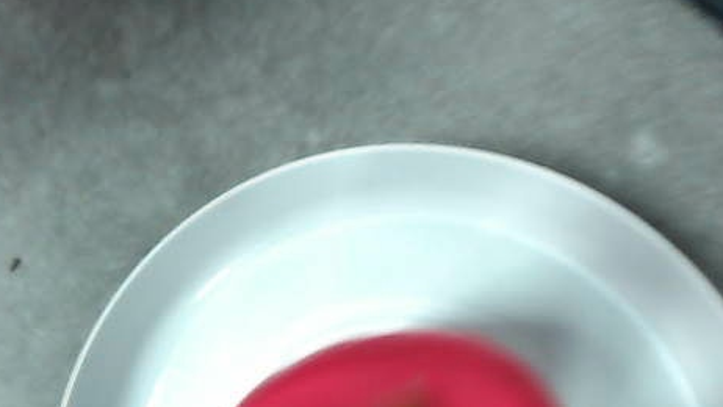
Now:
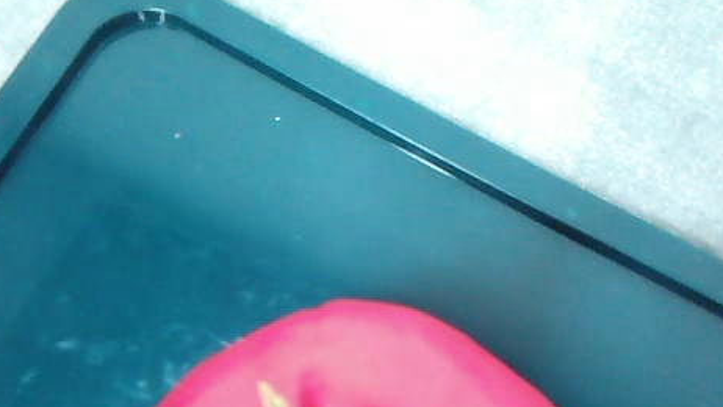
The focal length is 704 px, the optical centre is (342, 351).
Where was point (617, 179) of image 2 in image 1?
out of view
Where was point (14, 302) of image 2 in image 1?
out of view
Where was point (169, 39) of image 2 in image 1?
out of view
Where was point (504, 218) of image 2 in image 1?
out of view
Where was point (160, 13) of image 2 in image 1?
out of view
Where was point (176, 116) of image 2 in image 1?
out of view
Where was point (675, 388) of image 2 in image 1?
out of view
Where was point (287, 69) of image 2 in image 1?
out of view
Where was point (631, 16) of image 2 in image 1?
out of view
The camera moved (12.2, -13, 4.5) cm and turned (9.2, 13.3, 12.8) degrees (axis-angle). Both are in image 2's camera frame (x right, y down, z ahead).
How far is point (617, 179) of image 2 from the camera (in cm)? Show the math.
Same point in image 1: out of view, so can't triangulate
Depth ≈ 16.8 cm
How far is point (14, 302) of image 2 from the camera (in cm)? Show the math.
Same point in image 1: out of view, so can't triangulate
Depth ≈ 16.5 cm
